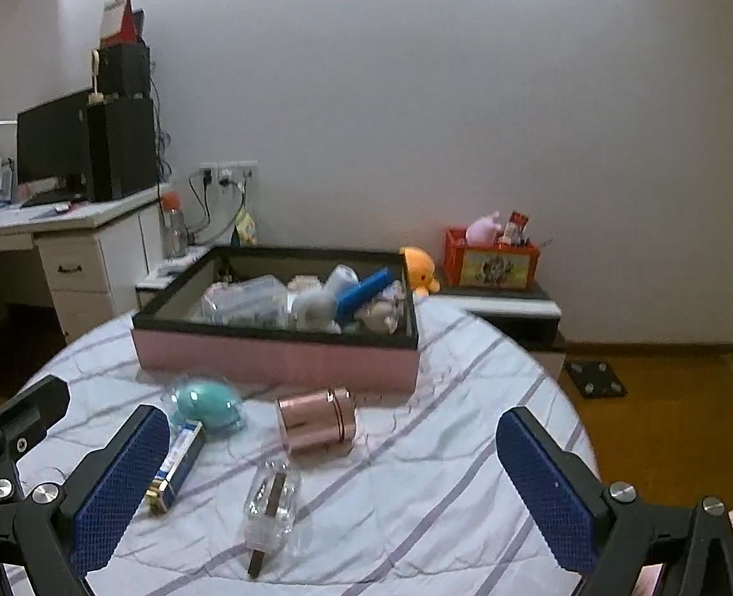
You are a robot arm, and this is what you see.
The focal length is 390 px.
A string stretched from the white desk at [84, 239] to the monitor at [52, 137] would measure 69.3 cm.
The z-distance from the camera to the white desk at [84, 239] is 94.0 cm.
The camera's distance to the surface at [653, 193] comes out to 135.6 cm.
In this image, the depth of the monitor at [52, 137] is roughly 113.1 cm.
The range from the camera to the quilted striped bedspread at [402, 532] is 21.3 cm.
